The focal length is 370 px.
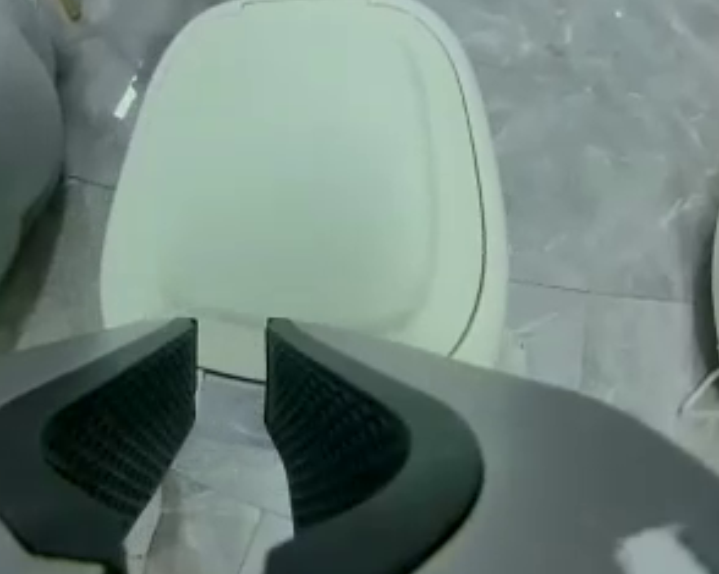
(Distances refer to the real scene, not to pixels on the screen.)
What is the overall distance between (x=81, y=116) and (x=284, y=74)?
714 millimetres

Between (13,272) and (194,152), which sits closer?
(194,152)

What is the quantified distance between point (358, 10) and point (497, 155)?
1.584ft

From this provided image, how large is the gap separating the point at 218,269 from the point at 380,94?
13.3 cm

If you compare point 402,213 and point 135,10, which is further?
point 135,10

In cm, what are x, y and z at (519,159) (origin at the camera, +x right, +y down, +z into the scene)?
(28.4, -19.7, 62.5)

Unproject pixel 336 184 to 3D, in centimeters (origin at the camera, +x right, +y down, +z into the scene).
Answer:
(-1.1, -5.2, 18.9)

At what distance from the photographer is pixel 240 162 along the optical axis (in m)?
0.19

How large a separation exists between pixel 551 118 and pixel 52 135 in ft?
2.91

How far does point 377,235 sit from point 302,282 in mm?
43

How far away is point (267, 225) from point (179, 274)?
53 mm

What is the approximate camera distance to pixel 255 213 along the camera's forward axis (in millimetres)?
185

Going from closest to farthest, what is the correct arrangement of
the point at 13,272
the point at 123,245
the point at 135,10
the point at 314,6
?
the point at 123,245
the point at 314,6
the point at 13,272
the point at 135,10

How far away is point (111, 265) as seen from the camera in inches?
6.83

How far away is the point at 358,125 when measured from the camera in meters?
0.19

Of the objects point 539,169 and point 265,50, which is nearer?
point 265,50

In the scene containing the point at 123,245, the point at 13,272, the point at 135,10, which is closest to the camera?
the point at 123,245

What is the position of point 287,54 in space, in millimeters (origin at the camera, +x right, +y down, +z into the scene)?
(-38, -142, 196)

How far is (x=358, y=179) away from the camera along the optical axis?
0.19 meters

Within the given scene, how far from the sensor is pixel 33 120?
35.4 cm

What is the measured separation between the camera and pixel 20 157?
1.162ft

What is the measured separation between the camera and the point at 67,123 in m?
0.58

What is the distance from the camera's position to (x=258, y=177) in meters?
0.19
